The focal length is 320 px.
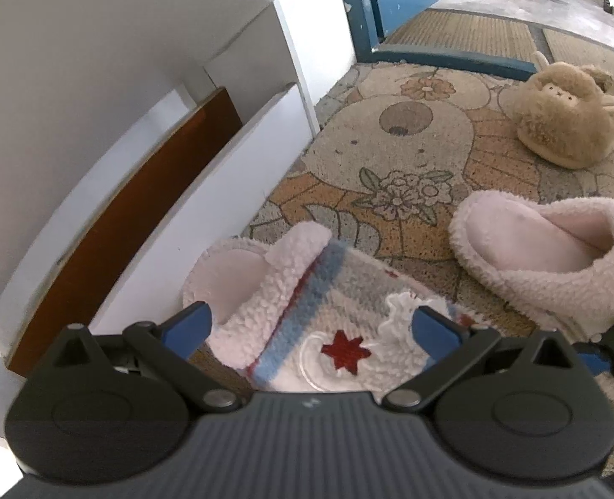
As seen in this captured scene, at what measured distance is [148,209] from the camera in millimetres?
354

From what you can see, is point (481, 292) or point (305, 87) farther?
point (305, 87)

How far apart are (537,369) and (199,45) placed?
313 millimetres

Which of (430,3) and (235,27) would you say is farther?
(430,3)

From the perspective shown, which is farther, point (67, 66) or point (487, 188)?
point (487, 188)

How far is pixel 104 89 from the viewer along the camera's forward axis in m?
0.135

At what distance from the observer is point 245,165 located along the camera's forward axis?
0.309 m

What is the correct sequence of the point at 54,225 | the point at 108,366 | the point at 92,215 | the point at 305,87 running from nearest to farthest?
the point at 108,366
the point at 54,225
the point at 92,215
the point at 305,87

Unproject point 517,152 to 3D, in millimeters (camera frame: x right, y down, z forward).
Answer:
(245, -109, 293)

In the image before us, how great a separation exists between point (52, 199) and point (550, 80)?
0.513 metres

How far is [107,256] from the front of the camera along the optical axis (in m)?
0.316

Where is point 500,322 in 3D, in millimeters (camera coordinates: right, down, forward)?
(150, 59, 207)

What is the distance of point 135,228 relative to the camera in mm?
343

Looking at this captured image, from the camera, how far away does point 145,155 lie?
0.344 m

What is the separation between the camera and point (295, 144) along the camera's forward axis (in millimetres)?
372

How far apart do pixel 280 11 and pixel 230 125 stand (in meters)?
0.195

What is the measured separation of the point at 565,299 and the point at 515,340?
4.50 inches

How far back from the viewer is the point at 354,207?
0.313 meters

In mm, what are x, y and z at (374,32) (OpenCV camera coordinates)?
(130, -417, 493)

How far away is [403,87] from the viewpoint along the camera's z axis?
1.391 feet

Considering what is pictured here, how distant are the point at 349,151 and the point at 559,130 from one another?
0.247 metres

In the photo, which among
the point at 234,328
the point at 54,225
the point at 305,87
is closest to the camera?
the point at 234,328

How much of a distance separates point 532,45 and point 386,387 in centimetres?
89.1
